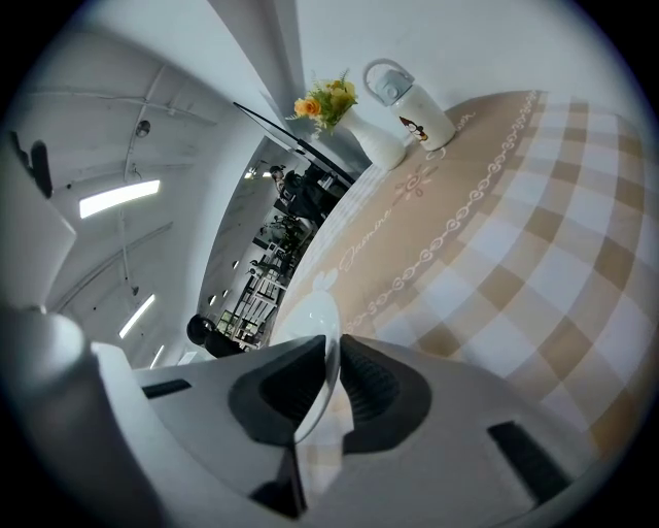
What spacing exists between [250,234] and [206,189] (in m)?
1.544

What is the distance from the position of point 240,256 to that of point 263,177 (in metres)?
2.132

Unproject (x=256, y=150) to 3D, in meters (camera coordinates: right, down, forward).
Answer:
(-1.332, -1.970, 2.338)

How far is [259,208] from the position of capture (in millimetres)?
3570

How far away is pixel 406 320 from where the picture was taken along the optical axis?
0.514 ft

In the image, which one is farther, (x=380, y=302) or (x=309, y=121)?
(x=309, y=121)

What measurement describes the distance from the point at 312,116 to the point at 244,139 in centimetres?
302.9

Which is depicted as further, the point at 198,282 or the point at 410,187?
the point at 198,282

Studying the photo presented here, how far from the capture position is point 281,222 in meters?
3.912

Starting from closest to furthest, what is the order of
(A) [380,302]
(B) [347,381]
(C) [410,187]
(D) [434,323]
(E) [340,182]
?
1. (B) [347,381]
2. (D) [434,323]
3. (A) [380,302]
4. (C) [410,187]
5. (E) [340,182]

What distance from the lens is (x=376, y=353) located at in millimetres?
77

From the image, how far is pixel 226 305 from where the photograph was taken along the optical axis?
435.0 centimetres

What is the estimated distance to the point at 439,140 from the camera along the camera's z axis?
0.228 meters

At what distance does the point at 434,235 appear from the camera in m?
0.179

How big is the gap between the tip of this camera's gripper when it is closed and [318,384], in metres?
0.037

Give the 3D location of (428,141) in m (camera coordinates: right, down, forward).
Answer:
(0.202, -0.240, 0.243)

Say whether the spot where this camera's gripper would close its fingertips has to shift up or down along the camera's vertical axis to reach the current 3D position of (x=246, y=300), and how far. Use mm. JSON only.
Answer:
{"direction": "down", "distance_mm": 1101}

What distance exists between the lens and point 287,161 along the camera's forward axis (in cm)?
326.0

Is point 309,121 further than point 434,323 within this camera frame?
Yes

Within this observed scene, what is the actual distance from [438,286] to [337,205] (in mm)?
673

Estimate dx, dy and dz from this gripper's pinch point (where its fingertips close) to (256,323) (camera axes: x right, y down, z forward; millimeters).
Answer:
(-2058, 1766, 3855)

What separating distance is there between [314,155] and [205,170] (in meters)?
2.887

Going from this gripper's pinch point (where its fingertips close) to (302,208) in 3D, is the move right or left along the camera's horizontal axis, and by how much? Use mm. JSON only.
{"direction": "left", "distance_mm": 296}

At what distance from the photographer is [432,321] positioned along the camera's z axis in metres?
0.130

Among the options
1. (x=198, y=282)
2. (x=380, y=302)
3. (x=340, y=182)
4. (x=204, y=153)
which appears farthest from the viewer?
(x=198, y=282)

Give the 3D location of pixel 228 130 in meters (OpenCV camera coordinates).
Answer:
(-1.860, -2.333, 2.043)

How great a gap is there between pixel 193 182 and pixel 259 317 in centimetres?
372.8
